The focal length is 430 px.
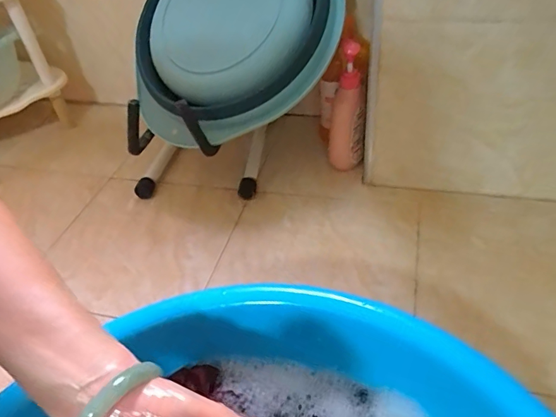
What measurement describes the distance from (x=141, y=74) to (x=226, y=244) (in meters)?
0.324

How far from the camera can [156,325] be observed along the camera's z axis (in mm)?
401

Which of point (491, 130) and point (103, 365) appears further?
point (491, 130)

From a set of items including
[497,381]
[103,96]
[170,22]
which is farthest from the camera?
[103,96]

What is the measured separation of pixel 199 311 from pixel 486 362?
0.808 ft

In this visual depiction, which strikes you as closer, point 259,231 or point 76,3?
point 259,231

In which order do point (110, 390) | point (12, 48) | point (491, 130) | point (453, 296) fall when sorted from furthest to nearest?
point (12, 48), point (491, 130), point (453, 296), point (110, 390)

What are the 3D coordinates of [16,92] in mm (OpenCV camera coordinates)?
(-581, -258, 964)

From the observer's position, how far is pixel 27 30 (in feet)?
2.861

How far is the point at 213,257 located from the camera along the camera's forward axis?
67.3cm

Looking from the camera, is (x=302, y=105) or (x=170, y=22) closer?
(x=170, y=22)

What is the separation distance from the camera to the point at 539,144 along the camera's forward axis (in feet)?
2.127

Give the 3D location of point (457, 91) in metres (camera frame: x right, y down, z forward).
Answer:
(0.254, -0.165, 0.603)

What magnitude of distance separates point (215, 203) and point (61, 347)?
516mm

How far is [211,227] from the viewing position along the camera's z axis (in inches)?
28.41

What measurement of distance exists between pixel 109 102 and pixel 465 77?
0.840 meters

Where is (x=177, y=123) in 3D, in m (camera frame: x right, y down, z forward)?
(-0.164, -0.139, 0.706)

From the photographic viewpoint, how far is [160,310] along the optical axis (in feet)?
1.318

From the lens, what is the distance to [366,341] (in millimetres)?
374

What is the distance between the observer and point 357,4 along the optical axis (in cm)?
75.3

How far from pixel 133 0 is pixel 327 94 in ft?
1.452

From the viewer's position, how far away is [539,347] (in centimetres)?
50.4

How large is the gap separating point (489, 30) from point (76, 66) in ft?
2.999
